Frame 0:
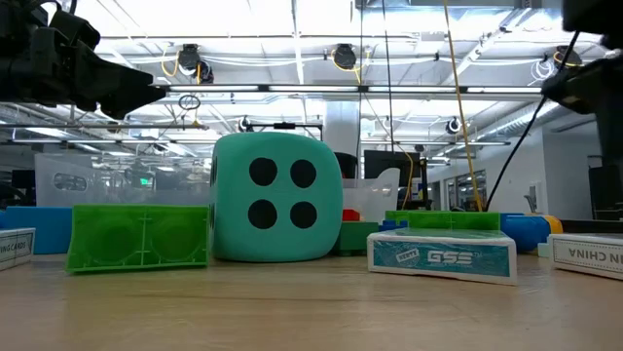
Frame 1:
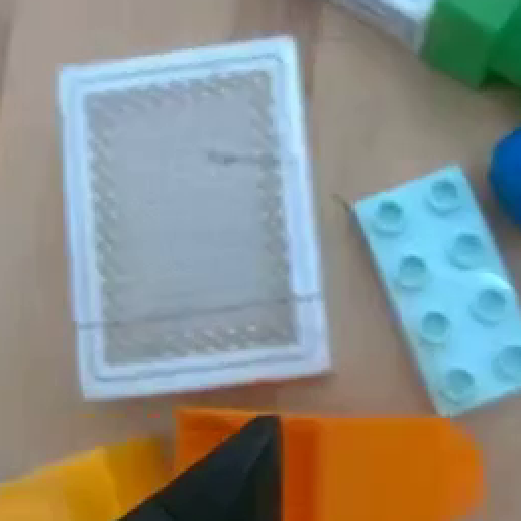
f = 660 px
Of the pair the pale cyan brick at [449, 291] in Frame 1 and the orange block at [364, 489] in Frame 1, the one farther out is the pale cyan brick.
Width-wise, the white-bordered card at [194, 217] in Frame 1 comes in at 6.3 cm.
